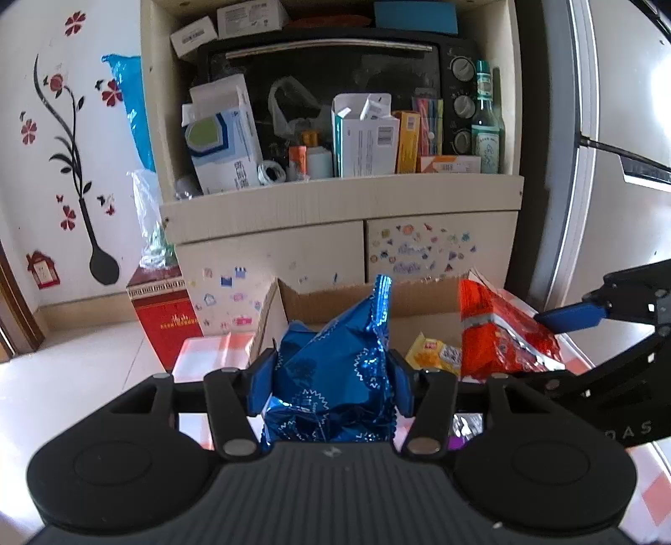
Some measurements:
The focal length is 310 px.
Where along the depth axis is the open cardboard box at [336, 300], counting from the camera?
About 0.441 metres

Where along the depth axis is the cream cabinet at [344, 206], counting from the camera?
About 0.400 metres

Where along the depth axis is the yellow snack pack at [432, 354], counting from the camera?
About 0.346 metres

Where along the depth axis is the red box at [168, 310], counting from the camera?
About 0.629 metres

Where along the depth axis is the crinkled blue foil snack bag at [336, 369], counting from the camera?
About 0.131 metres

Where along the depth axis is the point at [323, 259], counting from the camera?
About 0.432 metres

